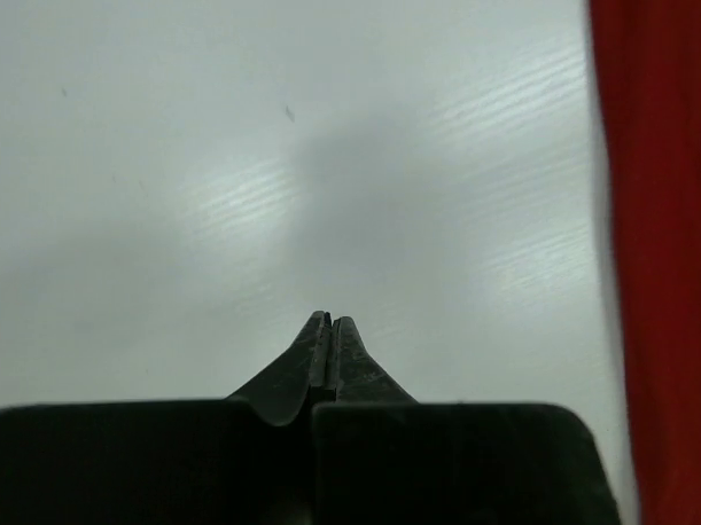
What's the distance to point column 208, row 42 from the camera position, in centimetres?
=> 21.3
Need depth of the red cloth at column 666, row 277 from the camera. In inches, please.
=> 9.4
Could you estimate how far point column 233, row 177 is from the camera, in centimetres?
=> 22.6
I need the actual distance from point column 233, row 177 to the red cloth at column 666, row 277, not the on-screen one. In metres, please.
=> 0.235
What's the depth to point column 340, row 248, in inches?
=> 9.2
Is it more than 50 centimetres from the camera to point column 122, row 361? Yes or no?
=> No.
